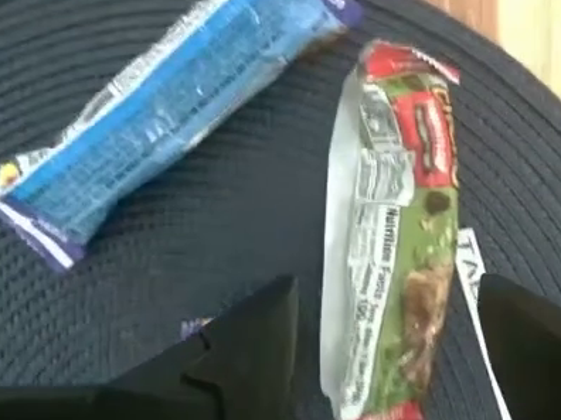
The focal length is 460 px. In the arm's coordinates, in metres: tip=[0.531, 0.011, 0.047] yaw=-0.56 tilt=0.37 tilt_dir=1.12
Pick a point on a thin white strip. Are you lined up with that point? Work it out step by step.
Thin white strip: at (468, 245)
Spot straight below the gripper: (383, 271)
Error right in the image ≈ 0.028 m
Error up in the image ≈ 0.009 m
Image right, in the arm's axes = (cos(yaw), sin(yaw)) = (cos(-0.56), sin(-0.56)) = (0.847, -0.531)
Image up, in the arm's axes = (-sin(yaw), cos(yaw)) = (0.531, 0.847)
Move = error right · image right + error up · image up = 0.028 · (0.847, -0.531) + 0.009 · (0.531, 0.847) = (0.028, -0.007) m
Goal = tip + move = (0.531, 0.011) + (0.028, -0.007) = (0.559, 0.004) m
Length of the move = √(0.028² + (-0.007)²) = 0.029 m
Lined up (within 0.02 m)? 0.029 ≥ 0.02, so no
